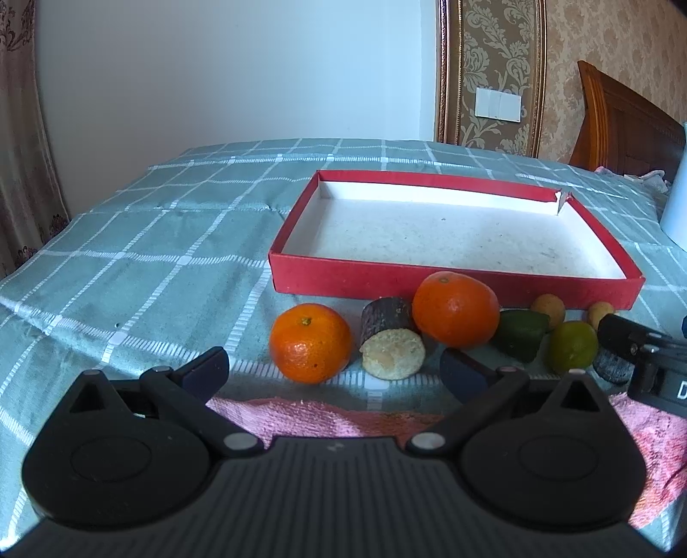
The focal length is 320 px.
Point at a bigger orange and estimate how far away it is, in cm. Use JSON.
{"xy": [455, 309], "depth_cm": 13.1}
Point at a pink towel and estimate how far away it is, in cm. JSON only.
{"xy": [326, 416], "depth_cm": 13.1}
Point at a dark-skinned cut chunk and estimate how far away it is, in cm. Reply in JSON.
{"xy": [389, 337], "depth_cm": 15.0}
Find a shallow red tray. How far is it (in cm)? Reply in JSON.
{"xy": [451, 240], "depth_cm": 28.7}
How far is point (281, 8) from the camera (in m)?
0.643
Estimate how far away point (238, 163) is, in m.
0.533
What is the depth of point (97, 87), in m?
0.648
